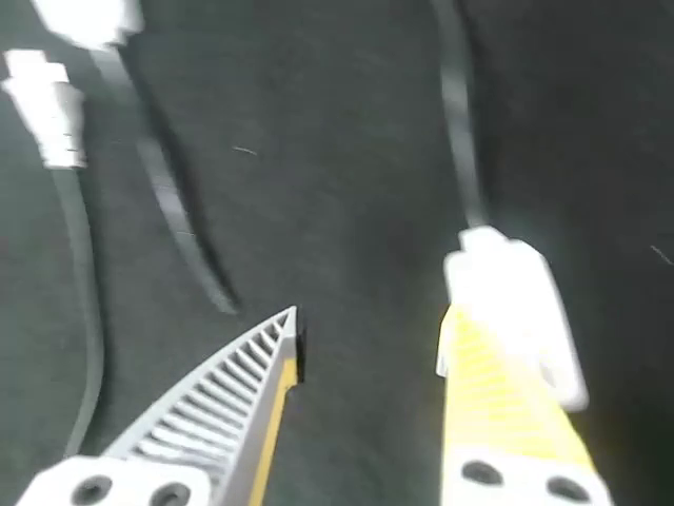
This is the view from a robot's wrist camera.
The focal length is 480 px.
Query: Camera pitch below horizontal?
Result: 76°
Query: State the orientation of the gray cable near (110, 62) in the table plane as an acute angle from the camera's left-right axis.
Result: 62°
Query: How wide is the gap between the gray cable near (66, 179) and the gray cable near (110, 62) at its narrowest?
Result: 3 cm
